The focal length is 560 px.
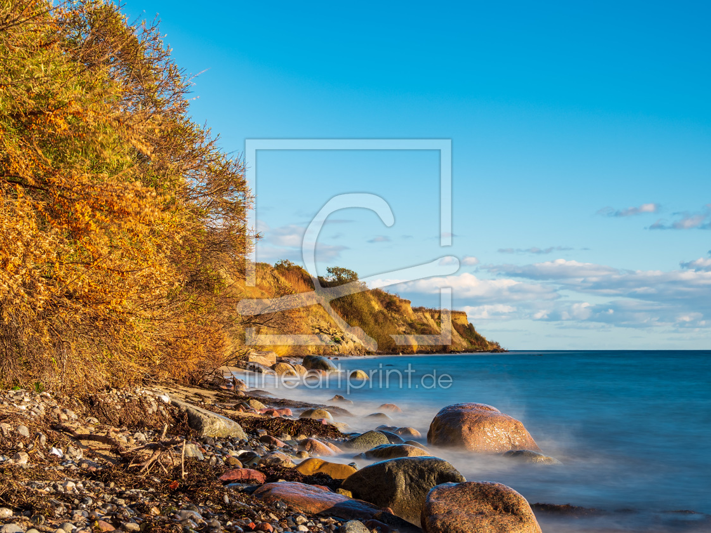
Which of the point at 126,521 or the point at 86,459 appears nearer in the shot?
the point at 126,521

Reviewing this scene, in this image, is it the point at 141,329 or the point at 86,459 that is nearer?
the point at 86,459

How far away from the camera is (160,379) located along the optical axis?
13.8 meters

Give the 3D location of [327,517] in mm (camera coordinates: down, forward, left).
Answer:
(3101, 6851, 343)

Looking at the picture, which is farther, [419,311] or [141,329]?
[419,311]

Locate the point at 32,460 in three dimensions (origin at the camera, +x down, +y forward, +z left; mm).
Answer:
(2321, 6587, 3862)

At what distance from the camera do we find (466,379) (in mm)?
38360

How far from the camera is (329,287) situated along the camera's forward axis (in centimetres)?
6634

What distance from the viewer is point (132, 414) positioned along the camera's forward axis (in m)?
10.3

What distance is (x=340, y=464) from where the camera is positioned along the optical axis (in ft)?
30.3

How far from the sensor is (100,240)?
799cm

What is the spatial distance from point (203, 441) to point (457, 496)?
5.01 meters

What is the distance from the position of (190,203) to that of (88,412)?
6.38 metres

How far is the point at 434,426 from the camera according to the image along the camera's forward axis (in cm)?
1382

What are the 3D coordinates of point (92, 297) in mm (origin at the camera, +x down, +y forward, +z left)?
(464, 8134, 3882)

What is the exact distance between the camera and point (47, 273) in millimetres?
7923

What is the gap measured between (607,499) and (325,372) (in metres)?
24.1

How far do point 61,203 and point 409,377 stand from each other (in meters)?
28.6

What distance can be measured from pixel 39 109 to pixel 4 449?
444cm

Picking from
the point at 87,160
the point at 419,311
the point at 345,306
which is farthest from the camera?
the point at 419,311

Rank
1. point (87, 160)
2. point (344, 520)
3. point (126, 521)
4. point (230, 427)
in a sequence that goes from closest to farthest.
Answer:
1. point (126, 521)
2. point (344, 520)
3. point (87, 160)
4. point (230, 427)

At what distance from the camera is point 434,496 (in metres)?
7.26

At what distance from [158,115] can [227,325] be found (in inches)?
337
